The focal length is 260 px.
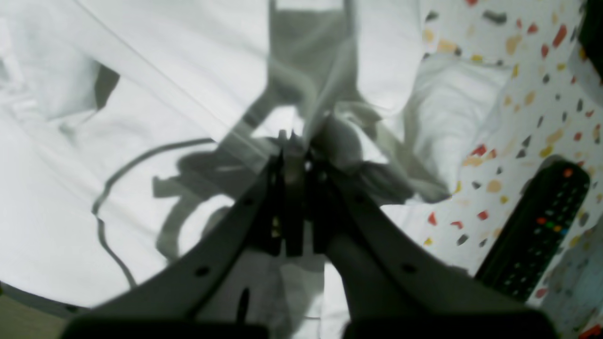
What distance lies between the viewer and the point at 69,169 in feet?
0.50

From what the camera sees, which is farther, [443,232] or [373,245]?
[443,232]

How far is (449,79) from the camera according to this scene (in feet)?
0.50

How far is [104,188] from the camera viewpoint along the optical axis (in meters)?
0.16

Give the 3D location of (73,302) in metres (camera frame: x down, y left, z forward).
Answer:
(0.089, 0.154, 0.172)

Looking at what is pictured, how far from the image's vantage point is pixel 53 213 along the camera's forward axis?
0.520ft

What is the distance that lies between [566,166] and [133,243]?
33.4 cm

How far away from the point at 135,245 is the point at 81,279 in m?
0.04

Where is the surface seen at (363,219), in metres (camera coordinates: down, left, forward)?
(0.014, -0.017, 0.073)

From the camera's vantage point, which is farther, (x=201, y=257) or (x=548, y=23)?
(x=548, y=23)

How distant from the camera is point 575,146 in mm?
220

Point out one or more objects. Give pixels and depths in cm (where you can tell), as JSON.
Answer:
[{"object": "black remote control", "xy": [537, 230], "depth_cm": 20.9}, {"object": "T-shirt", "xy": [118, 141]}]

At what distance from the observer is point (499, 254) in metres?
0.22

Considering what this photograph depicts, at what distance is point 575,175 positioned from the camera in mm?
207

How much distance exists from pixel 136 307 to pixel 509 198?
26.7 cm

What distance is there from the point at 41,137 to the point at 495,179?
0.31m

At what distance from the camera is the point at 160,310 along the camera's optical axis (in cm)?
4.6

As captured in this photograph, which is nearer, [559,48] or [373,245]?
[373,245]
